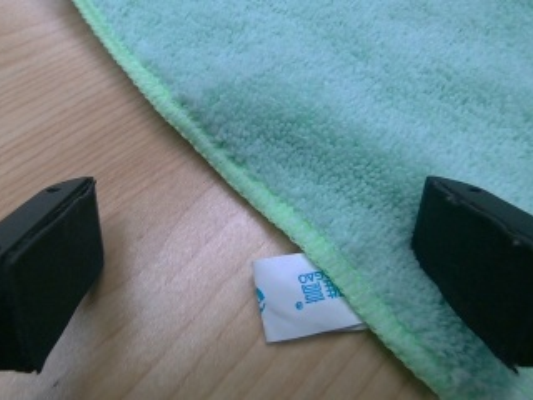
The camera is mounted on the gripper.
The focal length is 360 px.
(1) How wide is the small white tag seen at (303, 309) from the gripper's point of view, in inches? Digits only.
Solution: 0.8
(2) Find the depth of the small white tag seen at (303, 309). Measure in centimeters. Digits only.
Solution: 8.8
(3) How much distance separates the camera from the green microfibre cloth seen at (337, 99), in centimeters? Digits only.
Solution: 10.8
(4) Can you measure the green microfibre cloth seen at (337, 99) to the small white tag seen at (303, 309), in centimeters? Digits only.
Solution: 6.2
